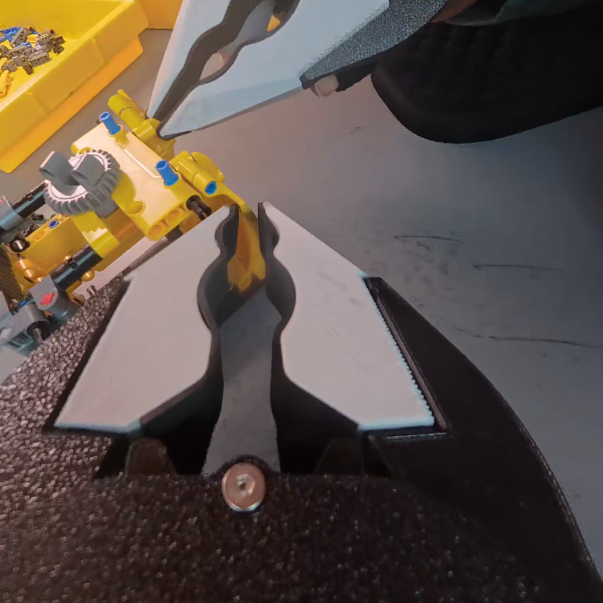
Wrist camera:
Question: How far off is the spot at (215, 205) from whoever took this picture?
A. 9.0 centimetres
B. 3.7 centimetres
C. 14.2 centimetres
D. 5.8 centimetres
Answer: C. 14.2 centimetres

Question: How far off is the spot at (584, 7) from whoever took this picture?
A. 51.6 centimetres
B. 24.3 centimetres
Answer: B. 24.3 centimetres

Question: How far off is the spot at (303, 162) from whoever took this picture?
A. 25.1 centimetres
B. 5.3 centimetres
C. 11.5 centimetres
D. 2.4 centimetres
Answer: A. 25.1 centimetres

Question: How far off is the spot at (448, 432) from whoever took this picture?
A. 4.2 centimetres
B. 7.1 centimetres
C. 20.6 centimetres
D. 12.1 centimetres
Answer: B. 7.1 centimetres

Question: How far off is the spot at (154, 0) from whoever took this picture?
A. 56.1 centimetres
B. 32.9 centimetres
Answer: B. 32.9 centimetres

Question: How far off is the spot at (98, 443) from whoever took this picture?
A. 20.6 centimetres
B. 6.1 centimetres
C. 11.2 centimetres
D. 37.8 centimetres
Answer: B. 6.1 centimetres

